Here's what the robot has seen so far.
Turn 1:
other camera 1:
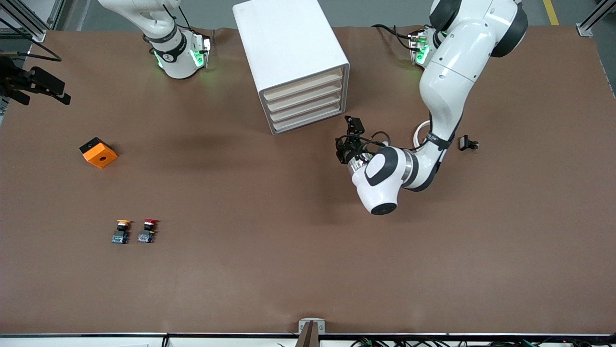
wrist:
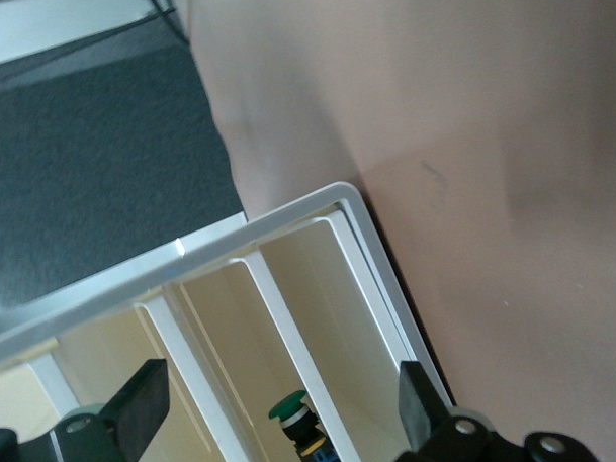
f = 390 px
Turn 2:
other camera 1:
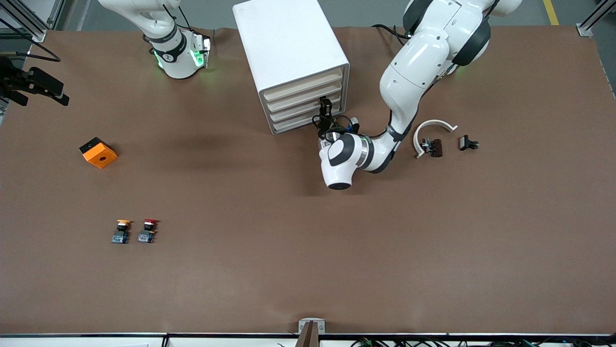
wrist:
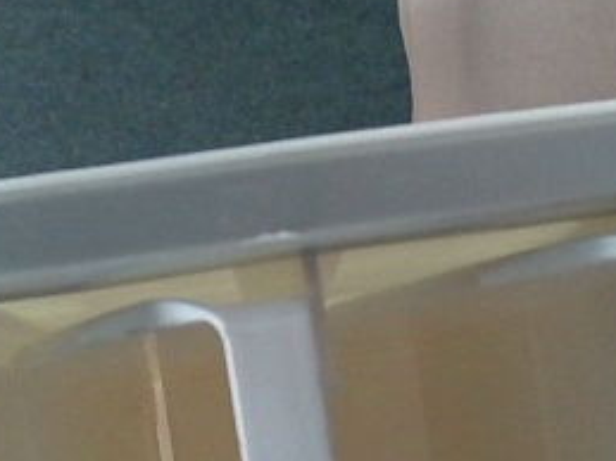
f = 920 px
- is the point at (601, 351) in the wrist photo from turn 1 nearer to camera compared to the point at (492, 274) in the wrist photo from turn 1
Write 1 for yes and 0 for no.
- 1
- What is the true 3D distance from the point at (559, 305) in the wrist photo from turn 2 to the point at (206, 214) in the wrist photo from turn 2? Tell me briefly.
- About 11.3 cm.
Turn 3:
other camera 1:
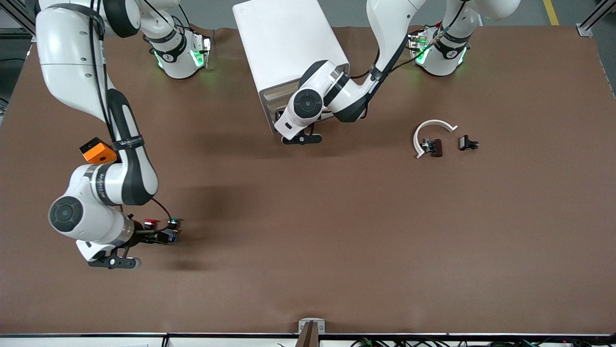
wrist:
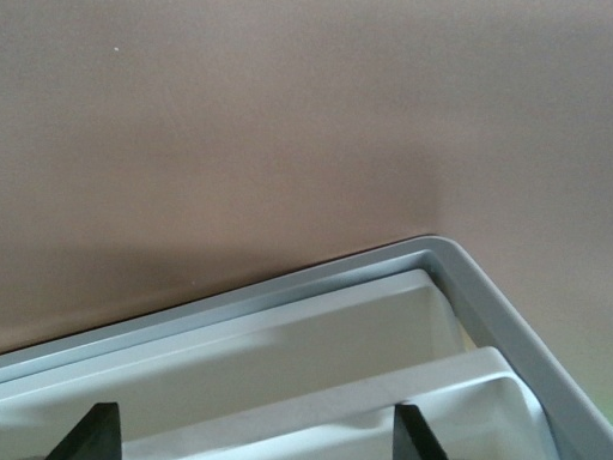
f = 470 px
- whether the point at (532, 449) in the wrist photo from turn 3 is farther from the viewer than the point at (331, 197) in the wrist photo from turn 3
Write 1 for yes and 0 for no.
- 0
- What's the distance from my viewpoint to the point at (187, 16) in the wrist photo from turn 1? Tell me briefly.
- Its depth is about 51.6 cm.
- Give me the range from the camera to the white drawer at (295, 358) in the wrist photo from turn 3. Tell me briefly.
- Close to 21.1 cm.
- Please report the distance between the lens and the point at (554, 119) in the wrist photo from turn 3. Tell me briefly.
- It's roughly 20.0 cm from the lens.
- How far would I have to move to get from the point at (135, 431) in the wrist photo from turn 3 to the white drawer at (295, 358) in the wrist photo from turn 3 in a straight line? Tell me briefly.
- The distance is about 8.8 cm.
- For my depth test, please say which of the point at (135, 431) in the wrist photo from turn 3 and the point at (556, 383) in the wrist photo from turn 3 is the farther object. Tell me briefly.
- the point at (135, 431) in the wrist photo from turn 3
